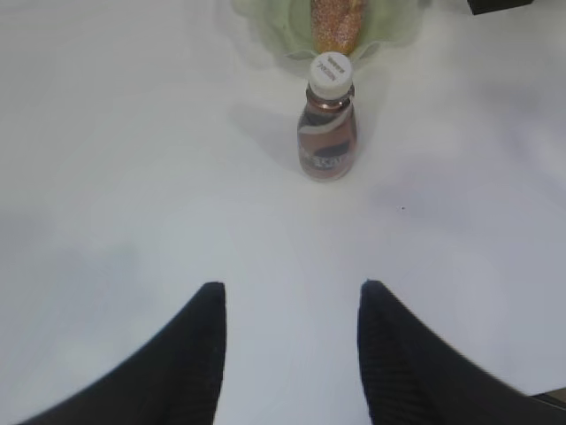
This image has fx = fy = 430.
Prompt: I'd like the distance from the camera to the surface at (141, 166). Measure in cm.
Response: 48.4 centimetres

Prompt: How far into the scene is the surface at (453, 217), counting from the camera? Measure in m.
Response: 0.441 metres

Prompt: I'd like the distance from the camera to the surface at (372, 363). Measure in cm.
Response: 10.3 centimetres

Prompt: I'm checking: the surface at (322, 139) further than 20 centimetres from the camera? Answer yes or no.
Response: yes

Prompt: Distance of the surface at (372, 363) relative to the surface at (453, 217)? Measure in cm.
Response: 37.0 centimetres

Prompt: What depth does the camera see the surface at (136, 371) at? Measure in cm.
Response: 7.6 centimetres

